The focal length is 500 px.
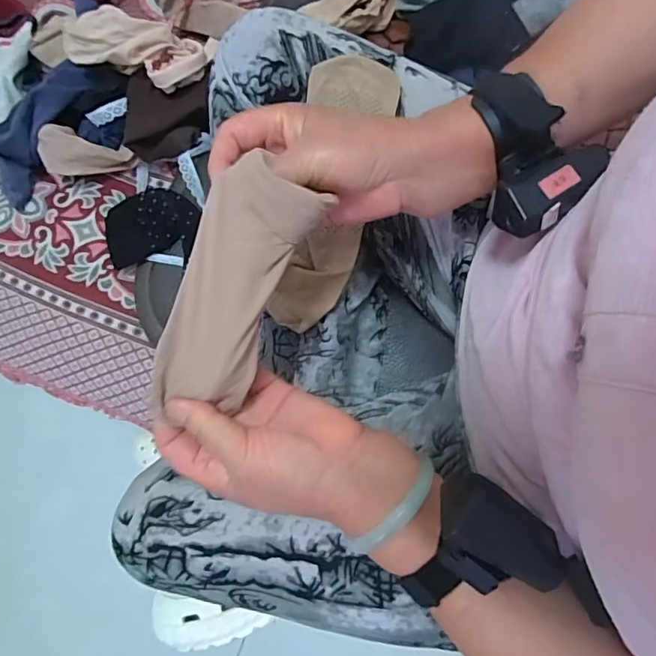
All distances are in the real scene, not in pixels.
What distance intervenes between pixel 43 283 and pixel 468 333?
0.43 metres

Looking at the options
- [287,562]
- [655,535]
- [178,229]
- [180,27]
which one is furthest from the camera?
[180,27]

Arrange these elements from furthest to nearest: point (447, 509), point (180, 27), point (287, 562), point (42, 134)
1. point (180, 27)
2. point (42, 134)
3. point (287, 562)
4. point (447, 509)

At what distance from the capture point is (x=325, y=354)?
431mm

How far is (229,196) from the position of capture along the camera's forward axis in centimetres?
29.5

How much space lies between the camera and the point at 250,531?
35.6 cm

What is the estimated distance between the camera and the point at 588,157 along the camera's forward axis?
0.944 feet

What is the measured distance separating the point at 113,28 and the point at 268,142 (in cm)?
28.3

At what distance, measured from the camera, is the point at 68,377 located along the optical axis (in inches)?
20.44

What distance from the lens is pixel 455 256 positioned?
0.40 meters

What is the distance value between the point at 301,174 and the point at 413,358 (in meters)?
0.24

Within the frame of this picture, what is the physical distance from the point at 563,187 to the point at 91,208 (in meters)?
0.47

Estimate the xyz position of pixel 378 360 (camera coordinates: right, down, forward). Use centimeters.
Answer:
(4.9, 3.1, 47.4)

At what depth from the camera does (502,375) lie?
29.9cm

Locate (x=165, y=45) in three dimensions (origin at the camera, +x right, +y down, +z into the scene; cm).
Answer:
(-15.5, -27.1, 47.6)

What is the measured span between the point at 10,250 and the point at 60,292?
7.5 centimetres

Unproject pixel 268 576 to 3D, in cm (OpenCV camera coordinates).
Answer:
(-4.1, 17.2, 35.3)

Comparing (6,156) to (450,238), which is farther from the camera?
(6,156)

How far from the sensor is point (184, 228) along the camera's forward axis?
1.518ft

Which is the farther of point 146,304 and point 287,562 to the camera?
point 146,304

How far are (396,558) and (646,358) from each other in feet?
0.58

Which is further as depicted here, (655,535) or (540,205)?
(540,205)

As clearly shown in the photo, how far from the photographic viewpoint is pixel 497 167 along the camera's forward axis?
299 mm
